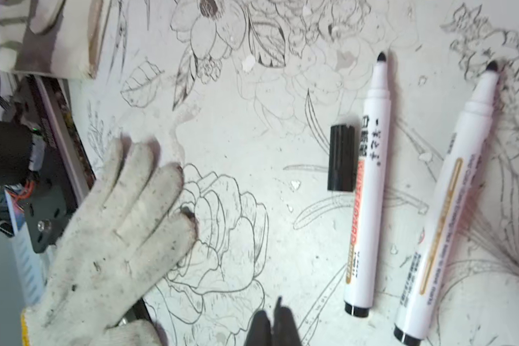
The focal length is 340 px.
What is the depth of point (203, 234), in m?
0.244
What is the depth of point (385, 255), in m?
0.178
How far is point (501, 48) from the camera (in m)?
0.162
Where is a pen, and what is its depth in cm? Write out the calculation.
Position in the image: (422, 286)
Opposite edges: (406, 344), (490, 62)
Span in pixels = √((490 - 406)² + (344 - 62)²) = 294 px
Actual span ≈ 12.7 cm
Distance from the camera = focal length × actual span / span in pixels = 340 × 12.7 / 294 = 14.7 cm
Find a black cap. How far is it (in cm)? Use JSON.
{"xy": [341, 177], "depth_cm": 18.4}
